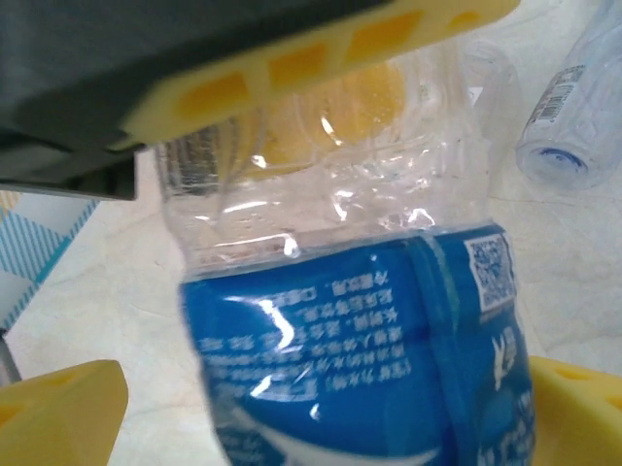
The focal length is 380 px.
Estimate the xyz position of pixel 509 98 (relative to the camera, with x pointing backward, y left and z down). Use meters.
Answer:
(-0.304, -0.163, -0.109)

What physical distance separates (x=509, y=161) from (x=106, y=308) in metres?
0.451

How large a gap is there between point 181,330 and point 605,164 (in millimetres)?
358

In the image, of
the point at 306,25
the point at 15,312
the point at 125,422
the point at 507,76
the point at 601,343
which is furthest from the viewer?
the point at 15,312

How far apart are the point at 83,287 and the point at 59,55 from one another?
56.0 centimetres

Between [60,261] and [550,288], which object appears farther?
[60,261]

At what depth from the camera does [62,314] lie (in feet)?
1.650

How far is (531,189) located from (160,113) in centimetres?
27.9

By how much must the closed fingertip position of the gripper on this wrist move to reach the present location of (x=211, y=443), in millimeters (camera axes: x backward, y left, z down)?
(-204, 76, 129)

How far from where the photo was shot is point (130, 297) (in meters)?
0.440

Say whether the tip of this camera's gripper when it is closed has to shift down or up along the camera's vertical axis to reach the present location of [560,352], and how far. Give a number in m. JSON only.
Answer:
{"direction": "down", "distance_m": 0.031}

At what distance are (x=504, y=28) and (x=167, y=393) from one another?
1.468 ft

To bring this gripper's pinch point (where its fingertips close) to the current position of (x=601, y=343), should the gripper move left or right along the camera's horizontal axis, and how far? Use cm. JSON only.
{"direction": "right", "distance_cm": 15.7}

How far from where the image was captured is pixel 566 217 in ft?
0.791

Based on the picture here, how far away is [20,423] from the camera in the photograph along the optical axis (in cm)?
6.3

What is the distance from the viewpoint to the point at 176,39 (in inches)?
1.21

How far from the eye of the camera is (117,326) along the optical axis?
0.428 meters

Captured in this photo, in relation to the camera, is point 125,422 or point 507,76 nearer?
point 507,76

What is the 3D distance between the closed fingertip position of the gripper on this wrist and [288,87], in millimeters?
70

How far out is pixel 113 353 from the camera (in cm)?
40.9

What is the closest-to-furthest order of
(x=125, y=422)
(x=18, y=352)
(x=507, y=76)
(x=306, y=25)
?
(x=306, y=25)
(x=507, y=76)
(x=125, y=422)
(x=18, y=352)

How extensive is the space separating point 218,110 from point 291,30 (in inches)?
0.67

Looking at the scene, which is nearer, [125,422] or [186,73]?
[186,73]

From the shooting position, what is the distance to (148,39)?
3.0 cm

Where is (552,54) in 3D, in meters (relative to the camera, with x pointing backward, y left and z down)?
(-0.302, -0.197, -0.144)

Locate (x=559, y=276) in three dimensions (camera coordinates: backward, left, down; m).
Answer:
(-0.228, -0.152, 0.025)

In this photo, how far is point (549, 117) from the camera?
0.220m
